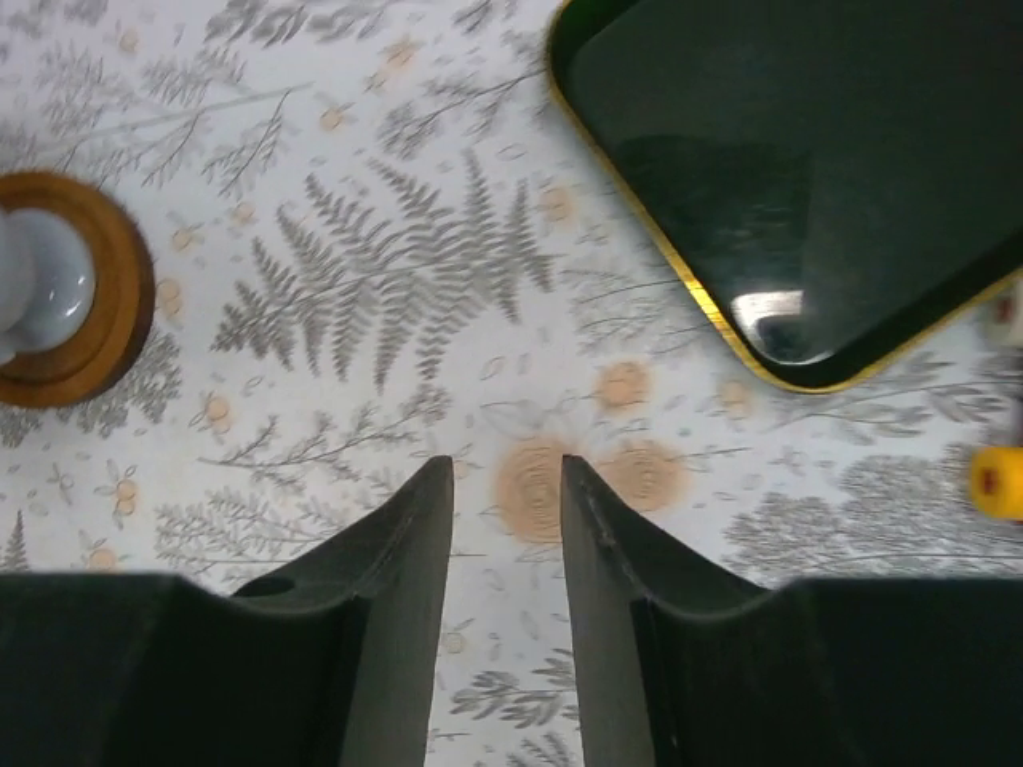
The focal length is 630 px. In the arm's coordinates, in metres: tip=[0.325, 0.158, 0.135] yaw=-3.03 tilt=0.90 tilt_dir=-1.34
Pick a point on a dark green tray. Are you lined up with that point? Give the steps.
Dark green tray: at (816, 155)
Where the gripper would land, going straight down: (552, 442)
Offset right in the picture ≈ 0.105 m
Offset up in the picture ≈ 0.114 m
Picture right, in the arm's axes = (cos(yaw), sin(yaw)) = (cos(-3.03), sin(-3.03)) = (-0.994, -0.111)
Picture up, in the arm's axes = (-sin(yaw), cos(yaw)) = (0.111, -0.994)
Move = offset right × picture right + offset up × picture up = 0.105 × (-0.994, -0.111) + 0.114 × (0.111, -0.994) = (-0.092, -0.125) m
New position = tip + move = (0.325, 0.158) + (-0.092, -0.125) = (0.233, 0.033) m
Distance to move = √((-0.092)² + (-0.125)²) = 0.155 m
Lined up (within 0.02 m)? 0.155 ≥ 0.02, so no
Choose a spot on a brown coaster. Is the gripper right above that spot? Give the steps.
Brown coaster: at (75, 371)
Where the gripper would land, going straight down: (552, 442)
Offset right in the picture ≈ -0.217 m
Offset up in the picture ≈ 0.030 m
Picture right, in the arm's axes = (cos(yaw), sin(yaw)) = (cos(-3.03), sin(-3.03)) = (-0.994, -0.111)
Picture up, in the arm's axes = (-sin(yaw), cos(yaw)) = (0.111, -0.994)
Move = offset right × picture right + offset up × picture up = -0.217 × (-0.994, -0.111) + 0.030 × (0.111, -0.994) = (0.219, -0.006) m
New position = tip + move = (0.325, 0.158) + (0.219, -0.006) = (0.544, 0.152) m
Distance to move = √(0.219² + (-0.006)²) = 0.219 m
Lined up (within 0.02 m)? 0.219 ≥ 0.02, so no
